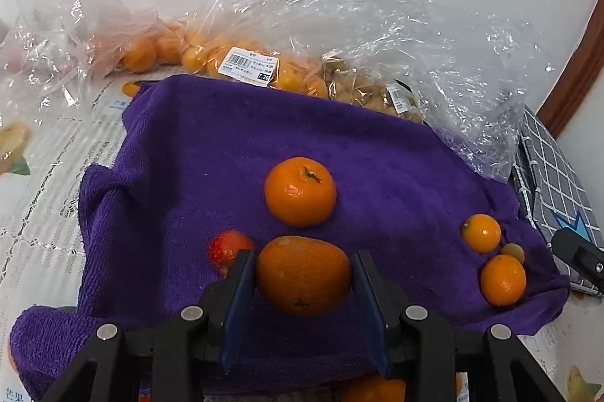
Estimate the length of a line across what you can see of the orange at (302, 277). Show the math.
Physical span ≈ 3.2 cm
Endpoints: (295, 315), (310, 238)
Span in the image = √((310 - 295)² + (315 - 238)²) = 78 px
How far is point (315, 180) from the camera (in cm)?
16.3
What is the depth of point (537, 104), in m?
0.49
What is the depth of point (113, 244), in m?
0.10
